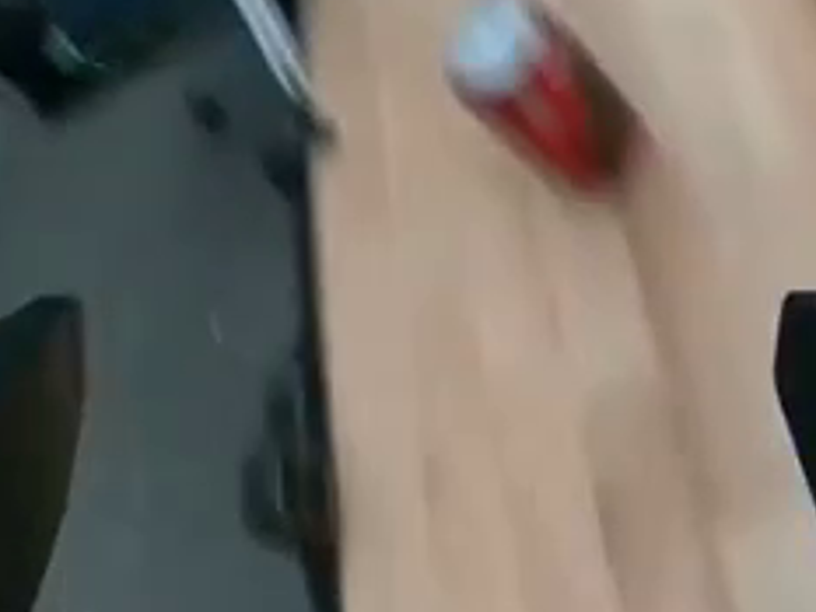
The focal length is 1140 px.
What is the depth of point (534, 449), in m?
0.570
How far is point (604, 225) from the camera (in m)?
0.611
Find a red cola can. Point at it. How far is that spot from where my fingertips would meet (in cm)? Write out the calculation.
Where the fingertips would meet: at (446, 334), depth ≈ 10.9 cm
Red cola can: at (530, 82), depth ≈ 55.0 cm
Ahead = object depth − fingertip depth = 55.0 − 10.9 = 44.1 cm
Right of the fingertips ≈ 8.4 cm
Down from the fingertips ≈ -4.7 cm
Distance = √(ahead² + right² + down²) = √(44.1² + 8.4² + (-4.7)²) = 45.1 cm
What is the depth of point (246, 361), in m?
1.882
